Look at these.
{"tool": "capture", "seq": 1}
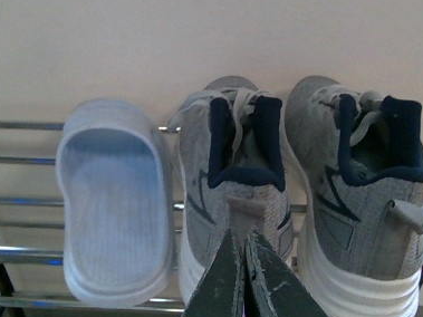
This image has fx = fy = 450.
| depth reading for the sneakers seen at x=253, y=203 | 22.8 cm |
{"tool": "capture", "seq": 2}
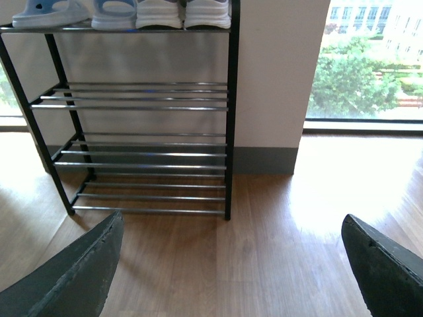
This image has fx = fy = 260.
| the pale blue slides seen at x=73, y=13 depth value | 54.0 cm |
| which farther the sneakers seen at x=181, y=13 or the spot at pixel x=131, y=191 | the spot at pixel x=131, y=191 |
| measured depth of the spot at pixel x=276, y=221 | 78.5 cm |
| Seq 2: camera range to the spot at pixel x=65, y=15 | 53.1 cm |
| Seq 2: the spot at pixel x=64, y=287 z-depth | 6.4 cm |
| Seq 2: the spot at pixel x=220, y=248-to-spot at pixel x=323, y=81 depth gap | 42.7 cm |
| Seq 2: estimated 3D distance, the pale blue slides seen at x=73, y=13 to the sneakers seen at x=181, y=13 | 23.0 cm |
